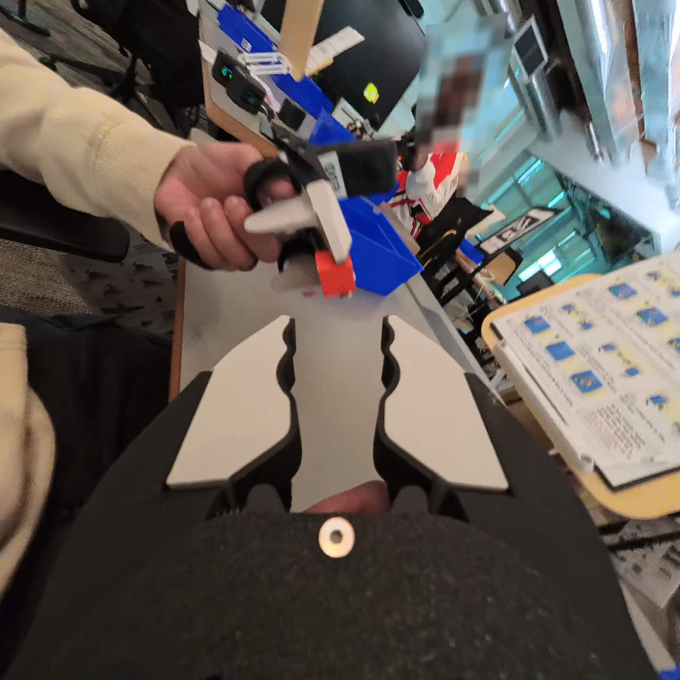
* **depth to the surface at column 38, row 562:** 22.1 centimeters.
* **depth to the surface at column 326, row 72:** 316.3 centimeters.
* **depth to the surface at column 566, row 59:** 399.3 centimeters.
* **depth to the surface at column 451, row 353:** 70.7 centimeters.
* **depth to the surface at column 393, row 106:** 361.8 centimeters.
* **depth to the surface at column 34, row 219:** 27.6 centimeters.
